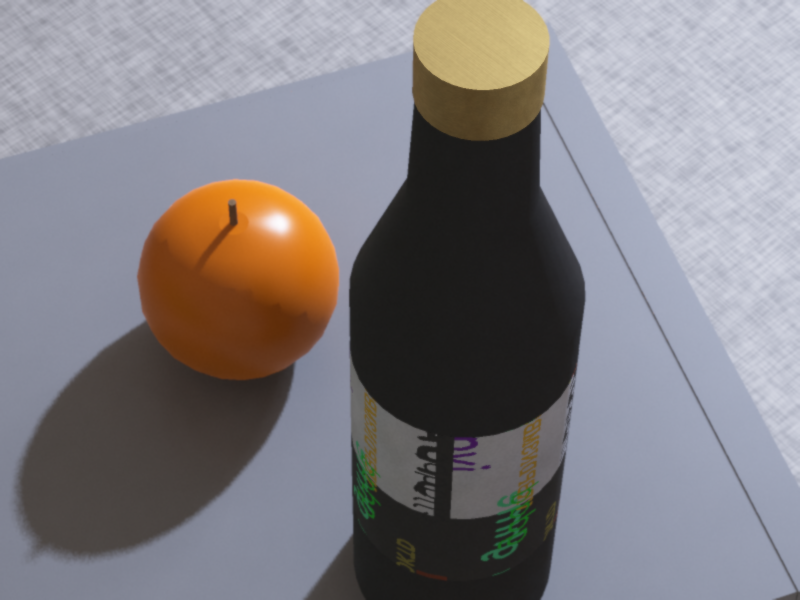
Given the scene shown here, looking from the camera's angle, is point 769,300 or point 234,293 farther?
point 769,300

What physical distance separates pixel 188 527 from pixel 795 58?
2.804ft

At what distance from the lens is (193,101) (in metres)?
1.414

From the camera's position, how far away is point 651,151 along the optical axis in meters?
1.393

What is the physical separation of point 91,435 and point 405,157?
0.151 metres

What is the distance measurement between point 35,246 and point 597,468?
0.203 m

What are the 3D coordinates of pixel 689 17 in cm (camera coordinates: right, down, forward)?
(19.0, -18.5, 146.1)

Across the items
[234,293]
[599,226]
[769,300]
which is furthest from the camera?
[769,300]

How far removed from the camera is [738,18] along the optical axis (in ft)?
4.791

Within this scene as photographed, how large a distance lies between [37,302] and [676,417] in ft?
0.693

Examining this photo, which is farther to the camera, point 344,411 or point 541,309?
point 344,411

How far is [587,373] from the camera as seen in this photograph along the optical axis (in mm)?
715

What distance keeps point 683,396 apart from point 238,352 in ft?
0.473

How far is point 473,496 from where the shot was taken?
588 mm

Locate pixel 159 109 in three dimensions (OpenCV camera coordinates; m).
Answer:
(-0.152, -0.121, 1.410)

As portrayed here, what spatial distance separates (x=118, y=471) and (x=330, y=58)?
0.774 metres

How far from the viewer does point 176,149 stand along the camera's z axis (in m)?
0.769

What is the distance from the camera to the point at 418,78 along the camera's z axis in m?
0.490

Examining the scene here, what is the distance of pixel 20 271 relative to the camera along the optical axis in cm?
73.7

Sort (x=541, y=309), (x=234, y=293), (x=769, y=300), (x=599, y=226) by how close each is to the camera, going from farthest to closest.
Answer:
(x=769, y=300) > (x=599, y=226) > (x=234, y=293) > (x=541, y=309)

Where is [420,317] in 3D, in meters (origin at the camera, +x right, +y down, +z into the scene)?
(0.005, 0.004, 0.538)

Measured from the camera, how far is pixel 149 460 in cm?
69.5
